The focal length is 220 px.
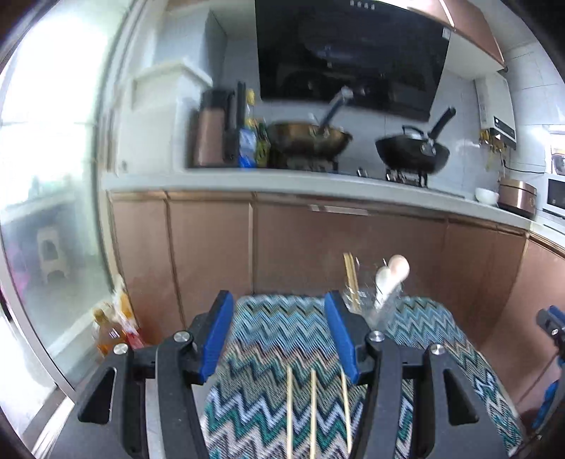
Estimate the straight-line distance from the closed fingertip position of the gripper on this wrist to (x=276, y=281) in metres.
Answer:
0.478

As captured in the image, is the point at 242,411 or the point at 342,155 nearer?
the point at 242,411

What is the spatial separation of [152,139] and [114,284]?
702 millimetres

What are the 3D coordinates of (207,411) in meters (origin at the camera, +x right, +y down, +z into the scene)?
(-0.116, 0.280, 0.251)

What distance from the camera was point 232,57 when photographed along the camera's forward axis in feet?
2.854

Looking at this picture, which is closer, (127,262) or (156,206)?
(156,206)

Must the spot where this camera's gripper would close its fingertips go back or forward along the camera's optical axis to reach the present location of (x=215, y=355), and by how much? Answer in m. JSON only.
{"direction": "back", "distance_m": 0.050}

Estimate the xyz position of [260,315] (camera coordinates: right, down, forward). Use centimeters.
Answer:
(-4.7, 19.3, 51.3)

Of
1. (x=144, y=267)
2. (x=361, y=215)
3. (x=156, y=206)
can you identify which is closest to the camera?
(x=361, y=215)

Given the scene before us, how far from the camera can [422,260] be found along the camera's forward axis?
0.542 m

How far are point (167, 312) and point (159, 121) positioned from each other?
2.089 ft

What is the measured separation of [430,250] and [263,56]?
1.001m

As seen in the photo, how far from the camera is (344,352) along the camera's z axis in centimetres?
7.8

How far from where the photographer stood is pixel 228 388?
30.5 centimetres

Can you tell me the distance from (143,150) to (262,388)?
2.206 ft

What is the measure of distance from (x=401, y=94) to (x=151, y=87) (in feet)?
3.495

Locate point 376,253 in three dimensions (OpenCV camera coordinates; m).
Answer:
(0.263, 0.043, 0.549)

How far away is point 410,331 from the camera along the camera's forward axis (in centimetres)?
43.1

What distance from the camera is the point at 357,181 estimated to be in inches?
19.31

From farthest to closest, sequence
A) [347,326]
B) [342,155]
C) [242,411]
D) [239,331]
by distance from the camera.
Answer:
[342,155] → [239,331] → [242,411] → [347,326]

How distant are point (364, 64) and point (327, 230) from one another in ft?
2.543

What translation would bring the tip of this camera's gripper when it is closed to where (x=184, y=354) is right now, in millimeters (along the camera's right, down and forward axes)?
(-37, 11, -61)

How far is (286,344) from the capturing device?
426 mm

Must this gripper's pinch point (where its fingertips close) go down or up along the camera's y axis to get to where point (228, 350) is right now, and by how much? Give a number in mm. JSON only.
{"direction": "down", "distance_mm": 196}

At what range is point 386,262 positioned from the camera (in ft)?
1.818

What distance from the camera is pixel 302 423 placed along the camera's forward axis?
0.245 m

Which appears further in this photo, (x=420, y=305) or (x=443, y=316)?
(x=420, y=305)
